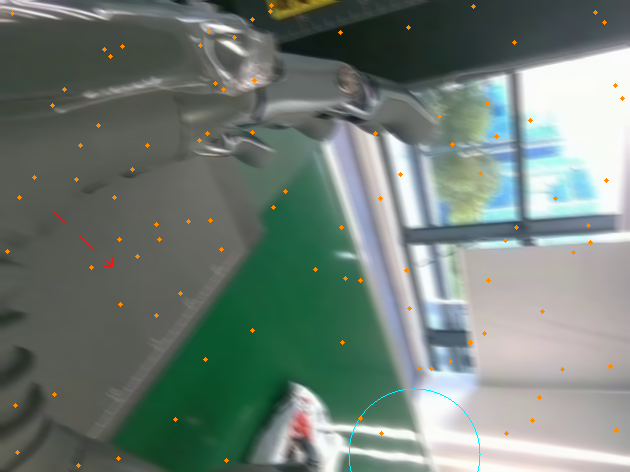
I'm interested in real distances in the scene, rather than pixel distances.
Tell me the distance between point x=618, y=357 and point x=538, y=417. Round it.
2 feet

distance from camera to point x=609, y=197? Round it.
8 feet

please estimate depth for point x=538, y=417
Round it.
9 feet

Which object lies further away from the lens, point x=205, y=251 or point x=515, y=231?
point x=515, y=231

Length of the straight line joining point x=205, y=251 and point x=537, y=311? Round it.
9 feet

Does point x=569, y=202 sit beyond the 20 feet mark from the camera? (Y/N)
N

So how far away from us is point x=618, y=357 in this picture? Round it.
8 feet

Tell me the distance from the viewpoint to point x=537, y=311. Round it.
9 feet

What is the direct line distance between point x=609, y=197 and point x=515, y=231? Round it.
2 feet

